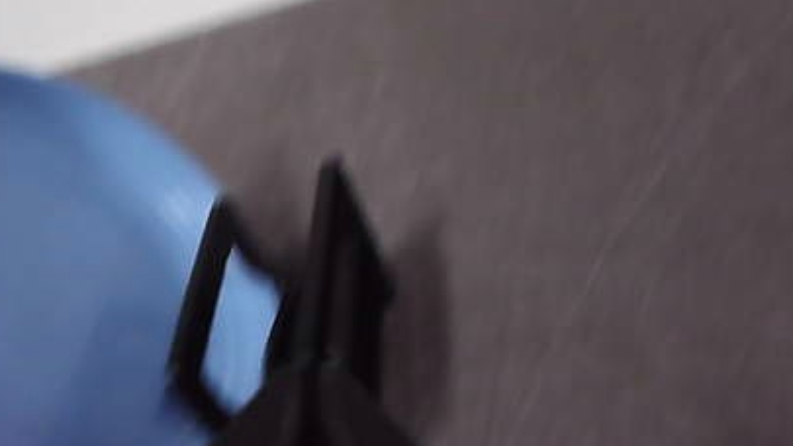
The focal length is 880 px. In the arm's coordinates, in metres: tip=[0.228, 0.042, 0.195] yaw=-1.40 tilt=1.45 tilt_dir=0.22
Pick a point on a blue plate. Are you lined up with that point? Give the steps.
Blue plate: at (18, 274)
Going straight down, the gripper lands: below the picture
Error right in the picture ≈ -0.152 m
Error up in the picture ≈ 0.198 m
Picture right, in the arm's axes = (cos(yaw), sin(yaw)) = (cos(-1.40), sin(-1.40)) = (0.170, -0.985)
Picture up, in the arm's axes = (-sin(yaw), cos(yaw)) = (0.985, 0.170)
Move = error right · picture right + error up · picture up = -0.152 · (0.170, -0.985) + 0.198 · (0.985, 0.170) = (0.169, 0.183) m
Goal = tip + move = (0.228, 0.042) + (0.169, 0.183) = (0.397, 0.225) m
Distance to move = √(0.169² + 0.183²) = 0.249 m
Lined up (within 0.02 m)? 0.249 ≥ 0.02, so no
